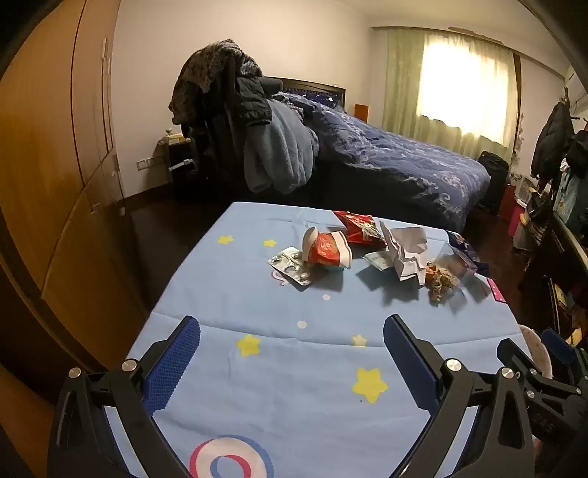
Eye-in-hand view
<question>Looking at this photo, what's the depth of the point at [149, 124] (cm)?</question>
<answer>145.7</answer>
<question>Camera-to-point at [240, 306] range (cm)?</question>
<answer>26.8</answer>
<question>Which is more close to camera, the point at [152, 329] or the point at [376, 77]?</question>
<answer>point at [152, 329]</answer>
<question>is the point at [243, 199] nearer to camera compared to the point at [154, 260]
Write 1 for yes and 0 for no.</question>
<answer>1</answer>
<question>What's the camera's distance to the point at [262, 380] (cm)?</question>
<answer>19.3</answer>
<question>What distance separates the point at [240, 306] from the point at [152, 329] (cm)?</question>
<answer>11.7</answer>
